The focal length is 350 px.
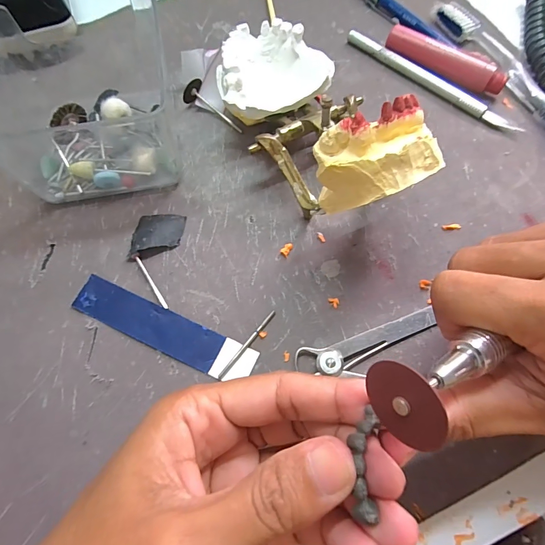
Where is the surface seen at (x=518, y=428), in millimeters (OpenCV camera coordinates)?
(85, 54, 122)

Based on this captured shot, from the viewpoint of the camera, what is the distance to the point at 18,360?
0.595 ft

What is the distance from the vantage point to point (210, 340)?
0.607ft

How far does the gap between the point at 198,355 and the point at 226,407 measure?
0.187 ft

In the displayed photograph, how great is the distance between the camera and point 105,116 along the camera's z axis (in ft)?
0.72

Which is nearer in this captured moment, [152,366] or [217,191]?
[152,366]

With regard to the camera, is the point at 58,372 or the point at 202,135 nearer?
the point at 58,372

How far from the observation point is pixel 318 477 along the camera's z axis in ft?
0.34

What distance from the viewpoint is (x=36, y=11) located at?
0.760 ft

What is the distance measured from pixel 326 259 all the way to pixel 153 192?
0.378ft

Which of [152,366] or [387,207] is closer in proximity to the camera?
[152,366]

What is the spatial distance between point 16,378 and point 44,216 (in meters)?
0.10

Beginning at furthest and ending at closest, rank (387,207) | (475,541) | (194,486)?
(387,207)
(475,541)
(194,486)

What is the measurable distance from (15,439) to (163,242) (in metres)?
0.12

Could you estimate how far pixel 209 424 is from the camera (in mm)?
129

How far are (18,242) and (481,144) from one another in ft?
0.97

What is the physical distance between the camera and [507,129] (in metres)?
0.24

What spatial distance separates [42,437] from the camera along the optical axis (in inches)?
6.67

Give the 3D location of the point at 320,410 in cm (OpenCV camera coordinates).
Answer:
(1.7, 4.8, 12.2)

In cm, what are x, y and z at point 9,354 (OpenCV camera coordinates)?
(-13.6, 4.3, 18.3)

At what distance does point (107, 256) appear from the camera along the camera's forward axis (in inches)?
8.06

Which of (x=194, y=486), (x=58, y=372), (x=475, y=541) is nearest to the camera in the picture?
(x=194, y=486)

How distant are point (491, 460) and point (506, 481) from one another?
1.1 cm
